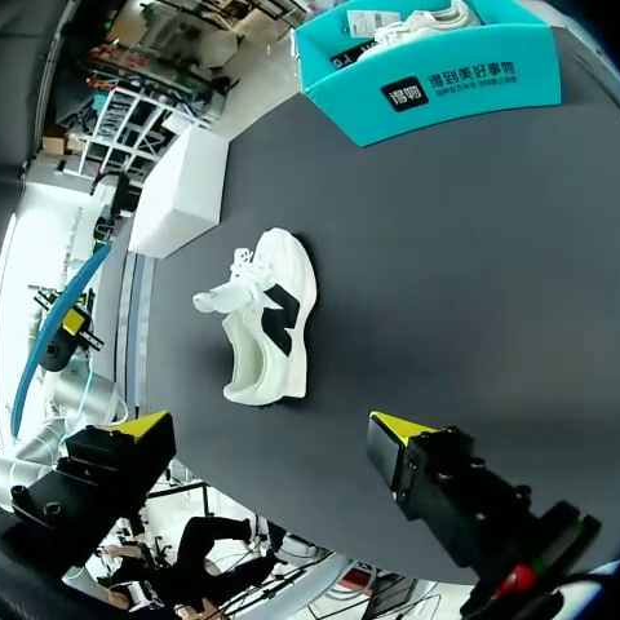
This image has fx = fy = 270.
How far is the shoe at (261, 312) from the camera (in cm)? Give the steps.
Physical span ≈ 24.8 cm
Edge pixels: (241, 250), (290, 397)
Span in the image = √((290 - 241)² + (397 - 250)²) = 155 px
Depth = focal length × physical span / span in the image = 270 × 24.8 / 155 = 43.2 cm
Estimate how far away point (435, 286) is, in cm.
29.2
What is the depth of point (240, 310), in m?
0.38
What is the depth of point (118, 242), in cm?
179.3
